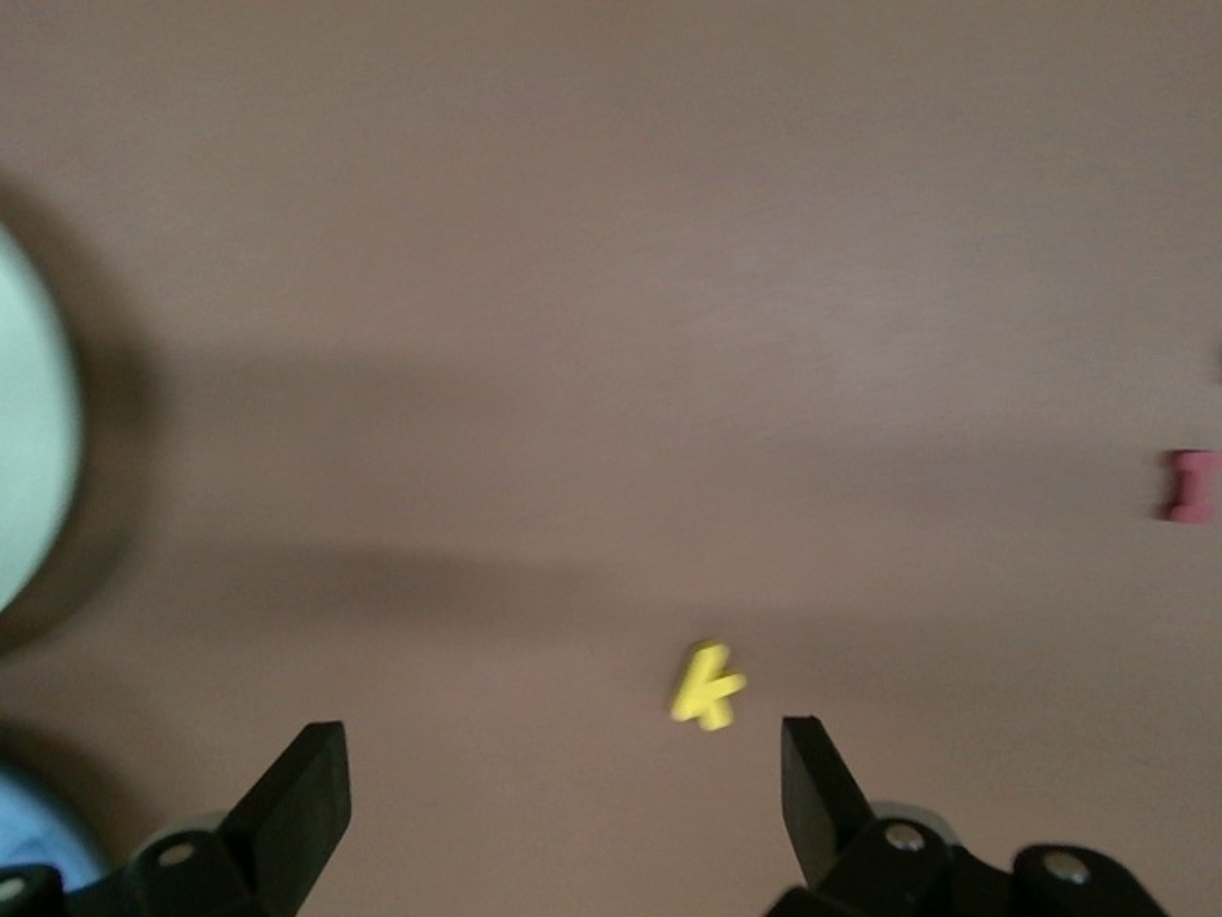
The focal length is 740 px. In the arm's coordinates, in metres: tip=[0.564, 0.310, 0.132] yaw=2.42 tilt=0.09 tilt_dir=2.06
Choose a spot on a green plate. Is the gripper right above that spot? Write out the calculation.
Green plate: at (41, 390)
Spot straight below the gripper: (557, 561)
Error right in the image ≈ -0.185 m
Error up in the image ≈ 0.072 m
Image right, in the arm's axes = (cos(yaw), sin(yaw)) = (cos(2.42), sin(2.42)) = (-0.751, 0.661)
Image up, in the arm's axes = (-sin(yaw), cos(yaw)) = (-0.661, -0.751)
Move = error right * image right + error up * image up = -0.185 * (-0.751, 0.661) + 0.072 * (-0.661, -0.751) = (0.091, -0.176) m
Target = tip + move = (0.564, 0.310) + (0.091, -0.176) = (0.655, 0.134) m
Length of the move = sqrt(0.091^2 + (-0.176)^2) = 0.198 m
Lined up (within 0.02 m)? 0.198 >= 0.02, so no
